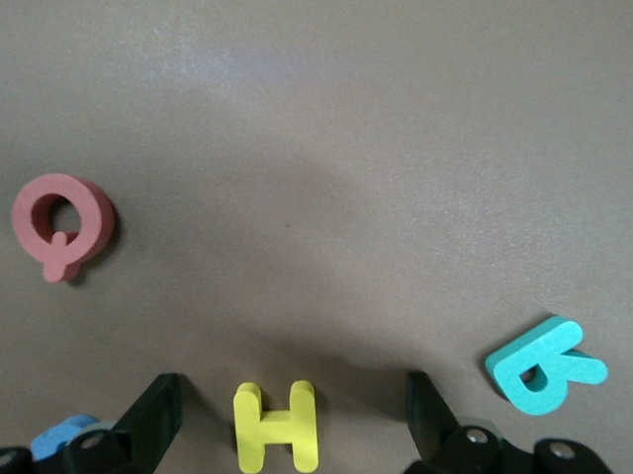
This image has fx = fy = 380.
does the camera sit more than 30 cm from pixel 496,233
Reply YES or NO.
NO.
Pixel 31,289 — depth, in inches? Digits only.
5.7
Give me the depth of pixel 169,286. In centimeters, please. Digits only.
14.3
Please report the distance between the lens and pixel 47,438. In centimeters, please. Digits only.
14.2
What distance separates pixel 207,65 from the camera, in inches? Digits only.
5.4
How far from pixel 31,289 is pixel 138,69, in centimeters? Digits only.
9.3
